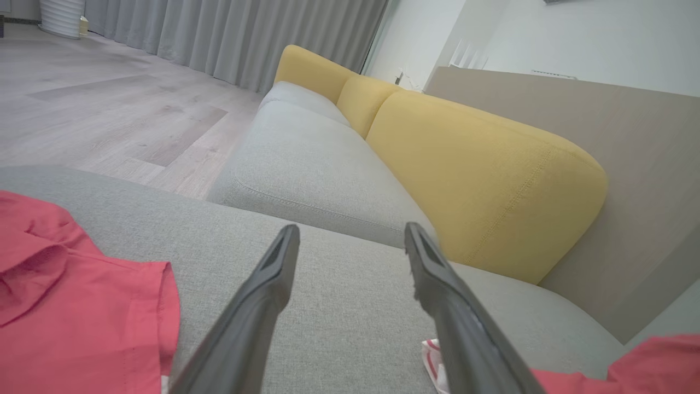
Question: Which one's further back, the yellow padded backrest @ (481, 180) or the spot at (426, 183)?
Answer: The spot at (426, 183)

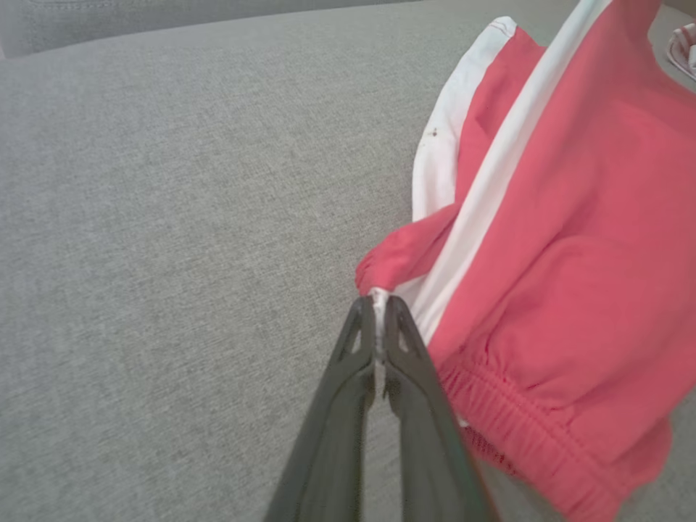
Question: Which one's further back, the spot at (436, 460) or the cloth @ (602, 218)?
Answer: The cloth @ (602, 218)

